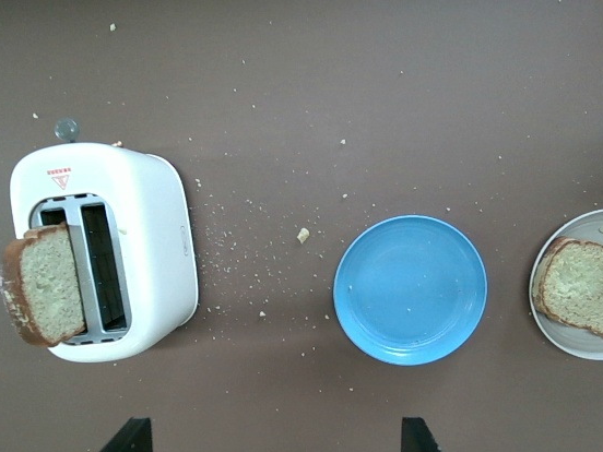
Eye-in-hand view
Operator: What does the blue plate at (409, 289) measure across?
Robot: 19.8cm
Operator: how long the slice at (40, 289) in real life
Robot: 10.5cm
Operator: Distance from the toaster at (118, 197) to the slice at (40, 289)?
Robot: 10.9cm
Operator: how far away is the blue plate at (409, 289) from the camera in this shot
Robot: 56.3cm
